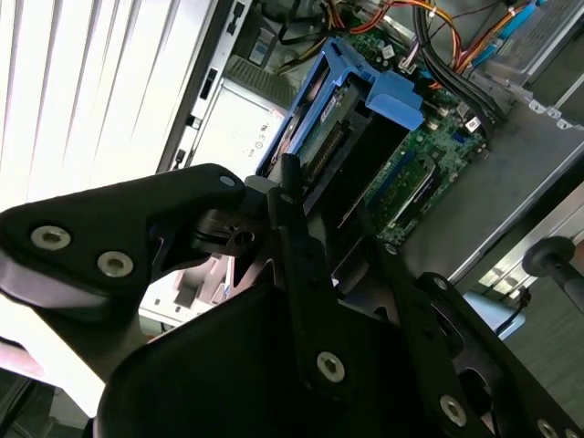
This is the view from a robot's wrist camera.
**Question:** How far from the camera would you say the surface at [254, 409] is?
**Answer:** ~6.1 centimeters

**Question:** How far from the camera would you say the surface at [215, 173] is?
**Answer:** ~10.9 centimeters

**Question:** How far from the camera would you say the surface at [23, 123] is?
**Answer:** ~48.6 centimeters

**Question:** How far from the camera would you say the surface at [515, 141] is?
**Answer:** ~43.2 centimeters

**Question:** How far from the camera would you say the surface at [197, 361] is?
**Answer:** ~6.4 centimeters

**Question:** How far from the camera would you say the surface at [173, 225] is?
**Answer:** ~9.3 centimeters

